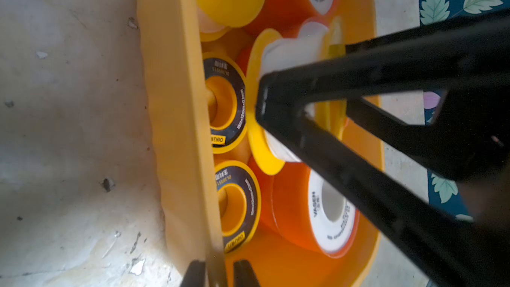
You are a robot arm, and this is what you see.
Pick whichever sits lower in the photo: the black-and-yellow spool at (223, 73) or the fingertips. The fingertips.
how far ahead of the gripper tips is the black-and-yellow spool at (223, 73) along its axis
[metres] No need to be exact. ~0.07 metres.
